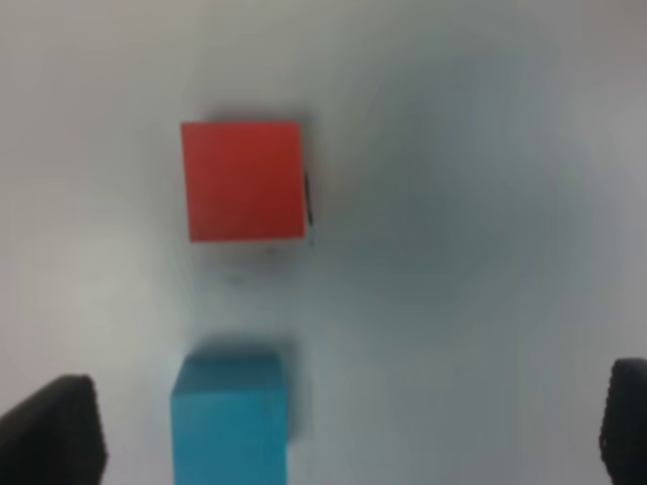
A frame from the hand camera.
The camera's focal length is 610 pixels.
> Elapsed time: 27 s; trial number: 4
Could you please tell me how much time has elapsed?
The elapsed time is 27 s.
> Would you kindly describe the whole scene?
A red cube and a blue cube sit apart on a pale, slightly reflective surface. Dark, rounded gripper tips show at the lower left and right edges. The view is a little blurry and looks down from above.
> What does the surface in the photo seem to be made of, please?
It looks like a smooth, slightly glossy material, perhaps laminate or painted board.
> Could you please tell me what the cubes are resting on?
A pale, smooth surface
> What is the two-direction offset between the gripper axis and the red cube at (243, 182), in cm? Use signs: + is right and up.
(-2.8, +1.2)
> How far should you strafe to line up with the cyan-blue cube at (230, 419), in cm? Count right as positive.
-3.3
